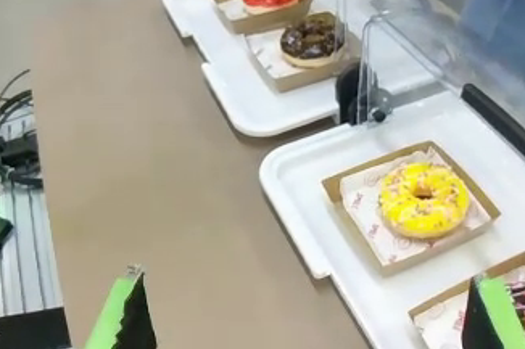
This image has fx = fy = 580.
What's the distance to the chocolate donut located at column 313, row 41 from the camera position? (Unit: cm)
About 82.7 cm.
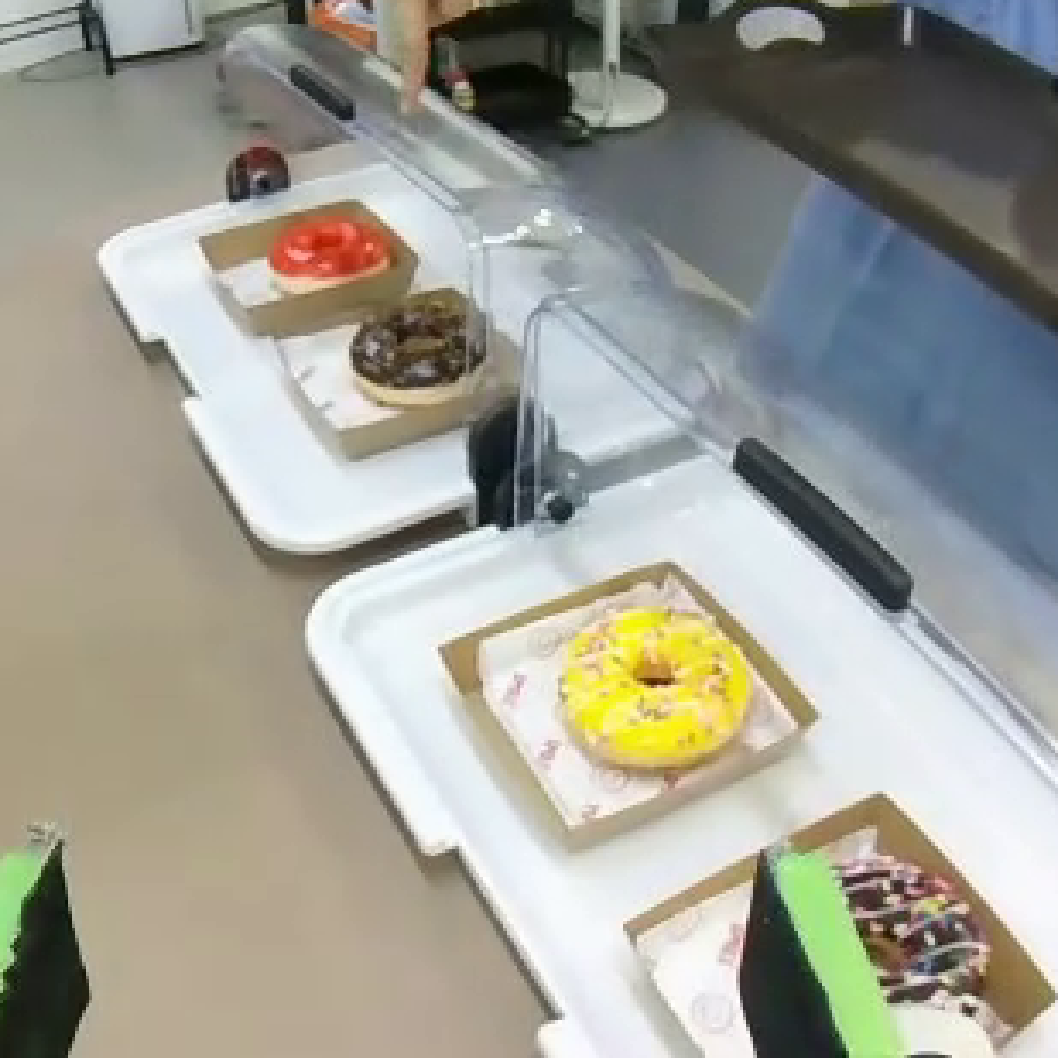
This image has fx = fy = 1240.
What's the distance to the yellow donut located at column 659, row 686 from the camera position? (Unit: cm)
About 58.1 cm.
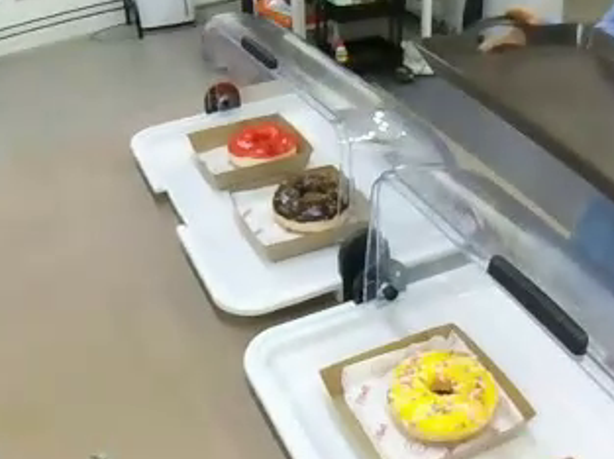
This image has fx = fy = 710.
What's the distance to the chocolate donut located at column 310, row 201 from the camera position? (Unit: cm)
About 83.0 cm.
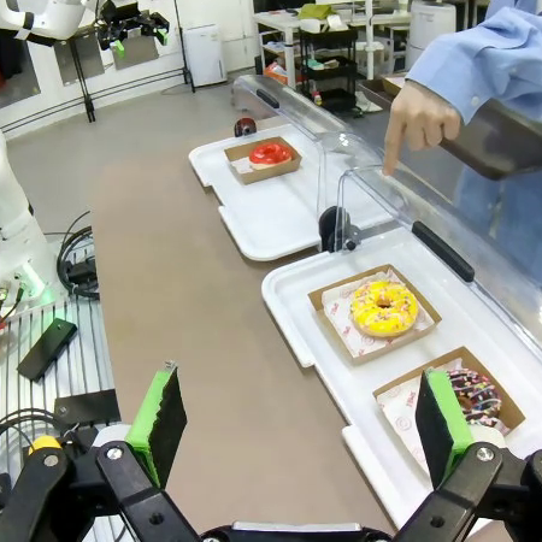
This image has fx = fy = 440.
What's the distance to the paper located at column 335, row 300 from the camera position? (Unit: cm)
About 62.9 cm.
